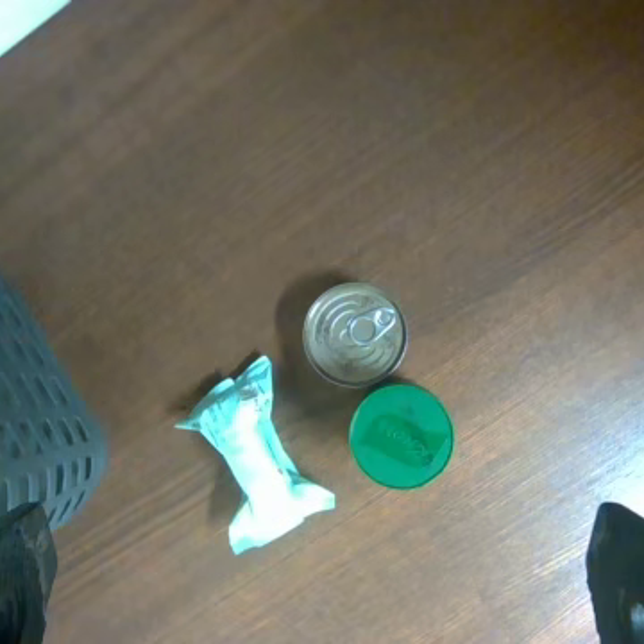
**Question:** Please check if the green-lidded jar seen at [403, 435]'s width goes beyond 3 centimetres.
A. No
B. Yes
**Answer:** B

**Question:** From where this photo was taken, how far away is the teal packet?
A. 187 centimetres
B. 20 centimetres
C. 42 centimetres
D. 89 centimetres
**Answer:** C

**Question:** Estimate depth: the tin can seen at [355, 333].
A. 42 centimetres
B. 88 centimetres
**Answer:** A

